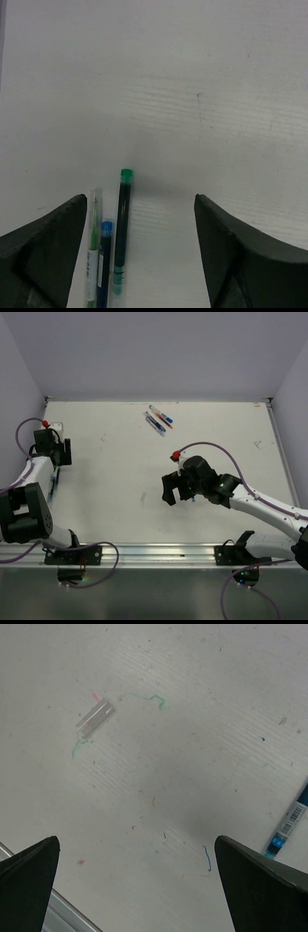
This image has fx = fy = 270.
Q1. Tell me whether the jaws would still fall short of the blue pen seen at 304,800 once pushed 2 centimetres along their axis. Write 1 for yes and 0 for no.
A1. 1

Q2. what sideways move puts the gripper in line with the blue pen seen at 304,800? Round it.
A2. right 13 centimetres

